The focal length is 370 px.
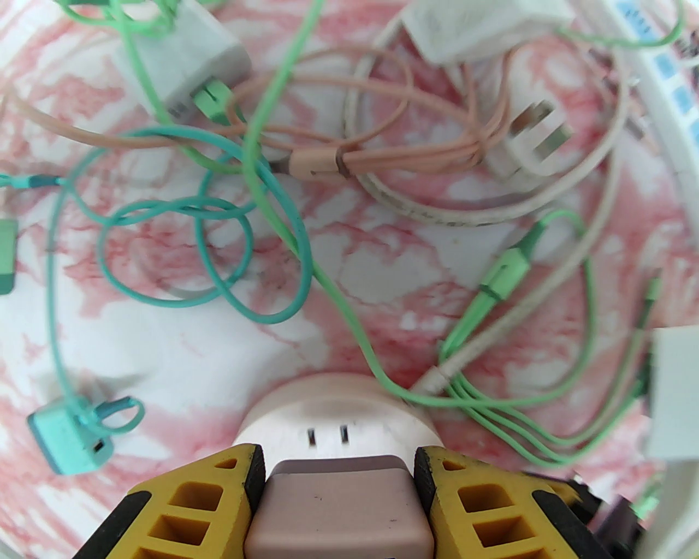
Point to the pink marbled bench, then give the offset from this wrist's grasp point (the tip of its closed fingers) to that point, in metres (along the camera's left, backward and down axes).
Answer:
[383, 261], offset (-0.024, -0.065, -0.054)

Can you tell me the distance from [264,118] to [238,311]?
0.282 feet

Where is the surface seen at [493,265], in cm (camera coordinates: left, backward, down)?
(-7.0, -15.6, -0.7)

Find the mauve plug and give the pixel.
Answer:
(338, 507)

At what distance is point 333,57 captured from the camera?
14.9cm

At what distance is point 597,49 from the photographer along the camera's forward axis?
0.478 ft

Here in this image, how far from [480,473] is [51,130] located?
256 mm

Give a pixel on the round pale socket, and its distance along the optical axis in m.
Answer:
(327, 409), 0.132 m

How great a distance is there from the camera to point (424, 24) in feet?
0.38

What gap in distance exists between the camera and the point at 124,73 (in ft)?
0.41

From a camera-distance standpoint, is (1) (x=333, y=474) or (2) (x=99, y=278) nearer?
(1) (x=333, y=474)

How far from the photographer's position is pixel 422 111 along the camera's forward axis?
151 millimetres

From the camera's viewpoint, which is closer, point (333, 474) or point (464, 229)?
point (333, 474)

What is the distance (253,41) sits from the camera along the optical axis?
14.7 cm

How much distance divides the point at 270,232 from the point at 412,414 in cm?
9.5

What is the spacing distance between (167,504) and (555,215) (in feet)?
0.61

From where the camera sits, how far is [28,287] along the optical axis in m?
0.16

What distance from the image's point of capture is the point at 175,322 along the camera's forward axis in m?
0.16

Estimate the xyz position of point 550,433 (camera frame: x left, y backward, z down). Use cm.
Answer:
(-11.7, -16.4, 8.4)
